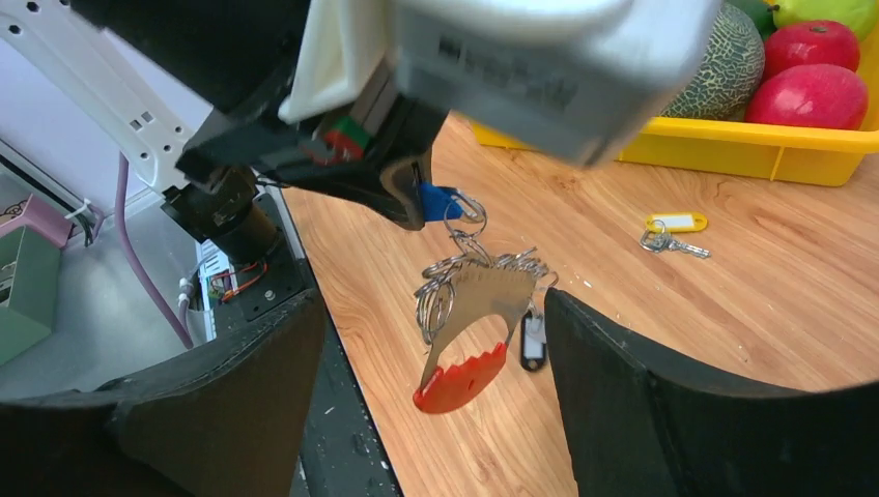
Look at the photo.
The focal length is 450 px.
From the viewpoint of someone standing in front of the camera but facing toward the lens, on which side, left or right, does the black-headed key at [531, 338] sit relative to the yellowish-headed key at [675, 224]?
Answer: right
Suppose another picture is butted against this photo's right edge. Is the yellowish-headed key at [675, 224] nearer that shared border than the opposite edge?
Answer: yes
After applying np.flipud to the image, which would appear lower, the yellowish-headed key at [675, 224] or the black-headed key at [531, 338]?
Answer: the yellowish-headed key
